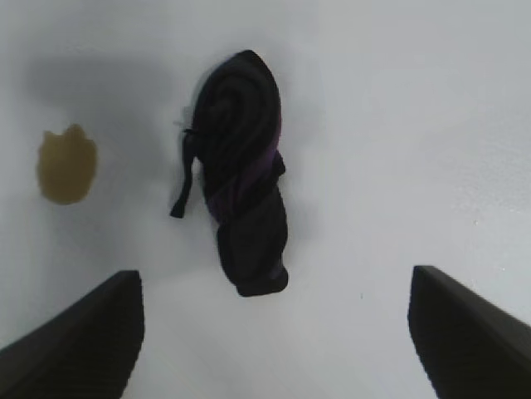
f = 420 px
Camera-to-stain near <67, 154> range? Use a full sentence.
From the lens, the stain near <67, 154> is about 10.2 inches away.

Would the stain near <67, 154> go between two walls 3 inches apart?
yes

